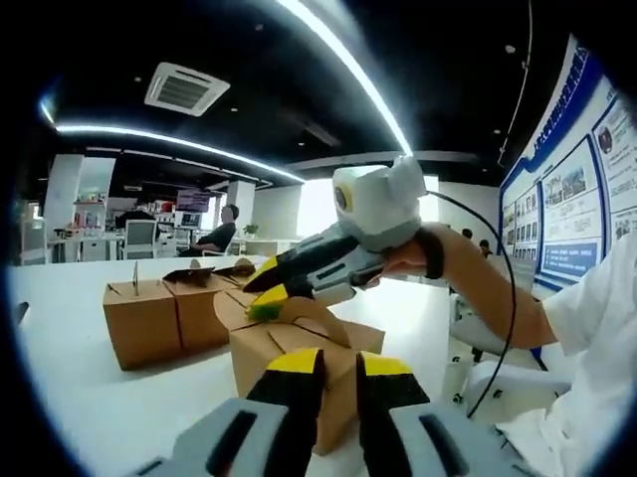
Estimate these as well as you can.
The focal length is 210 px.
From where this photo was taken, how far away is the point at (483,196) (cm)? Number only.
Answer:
357.5
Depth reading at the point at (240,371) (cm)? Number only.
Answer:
14.3
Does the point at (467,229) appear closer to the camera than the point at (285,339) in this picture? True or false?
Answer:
false
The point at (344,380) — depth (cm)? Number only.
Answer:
11.4
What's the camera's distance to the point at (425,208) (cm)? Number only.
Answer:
419.8
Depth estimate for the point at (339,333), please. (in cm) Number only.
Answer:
14.4
